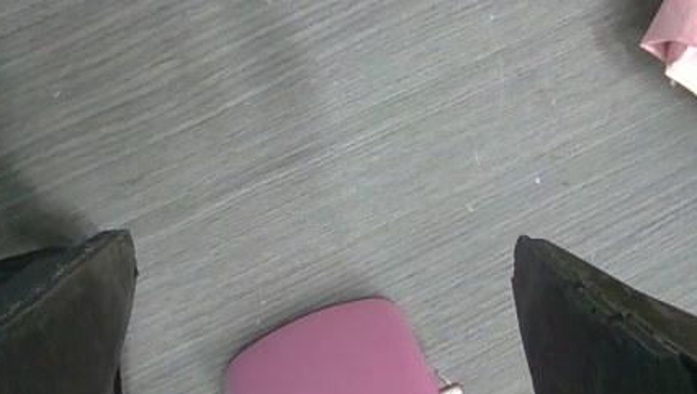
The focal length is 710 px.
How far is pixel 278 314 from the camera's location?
1.049ft

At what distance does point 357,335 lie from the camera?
0.30 m

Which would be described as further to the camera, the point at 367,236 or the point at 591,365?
the point at 367,236

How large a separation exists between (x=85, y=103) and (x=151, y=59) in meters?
0.03

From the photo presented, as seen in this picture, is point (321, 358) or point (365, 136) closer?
point (321, 358)

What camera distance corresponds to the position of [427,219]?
32.4cm

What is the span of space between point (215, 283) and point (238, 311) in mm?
17

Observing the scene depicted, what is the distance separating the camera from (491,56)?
312 mm

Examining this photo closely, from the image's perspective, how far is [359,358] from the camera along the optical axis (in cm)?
28.2

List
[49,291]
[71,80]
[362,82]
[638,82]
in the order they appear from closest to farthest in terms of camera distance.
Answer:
1. [49,291]
2. [71,80]
3. [362,82]
4. [638,82]

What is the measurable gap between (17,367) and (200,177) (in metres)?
0.21

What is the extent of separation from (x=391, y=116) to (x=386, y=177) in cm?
2.7

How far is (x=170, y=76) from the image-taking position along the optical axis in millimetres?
285

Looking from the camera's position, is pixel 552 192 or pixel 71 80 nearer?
pixel 71 80

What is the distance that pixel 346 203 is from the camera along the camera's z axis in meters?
0.31

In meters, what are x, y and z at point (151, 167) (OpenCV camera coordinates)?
(-0.082, -0.012, 0.292)

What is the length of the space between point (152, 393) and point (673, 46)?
0.892ft

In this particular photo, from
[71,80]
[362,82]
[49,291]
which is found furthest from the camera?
[362,82]

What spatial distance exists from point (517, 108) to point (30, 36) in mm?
209

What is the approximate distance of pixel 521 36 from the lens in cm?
31.2

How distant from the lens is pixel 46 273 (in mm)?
114

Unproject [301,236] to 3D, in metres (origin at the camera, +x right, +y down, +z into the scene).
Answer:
(-0.021, 0.017, 0.313)

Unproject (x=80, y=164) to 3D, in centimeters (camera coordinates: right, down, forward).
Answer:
(-10.9, -1.3, 28.6)
